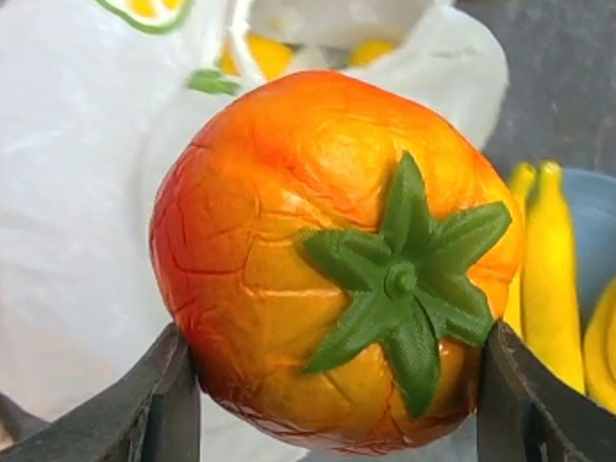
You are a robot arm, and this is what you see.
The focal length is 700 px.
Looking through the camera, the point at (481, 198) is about 13.3 cm away.
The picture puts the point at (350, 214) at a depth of 12.0 cm.
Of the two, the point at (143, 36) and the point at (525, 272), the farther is the point at (525, 272).
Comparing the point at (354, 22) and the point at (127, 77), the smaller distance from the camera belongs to the point at (127, 77).
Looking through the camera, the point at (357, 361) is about 12.1 cm away.
